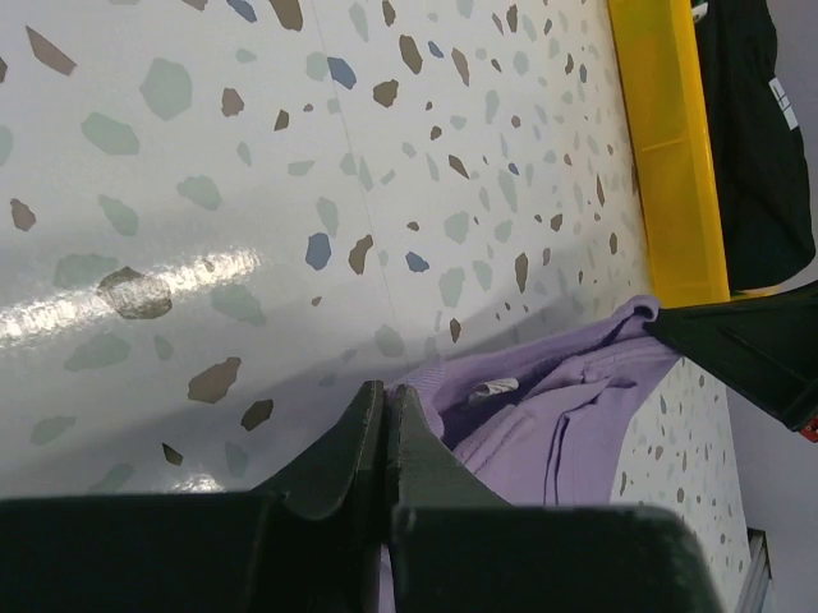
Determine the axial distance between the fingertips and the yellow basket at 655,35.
0.351 meters
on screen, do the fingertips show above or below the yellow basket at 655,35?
below
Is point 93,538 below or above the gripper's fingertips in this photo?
below
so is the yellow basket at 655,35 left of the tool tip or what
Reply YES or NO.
NO
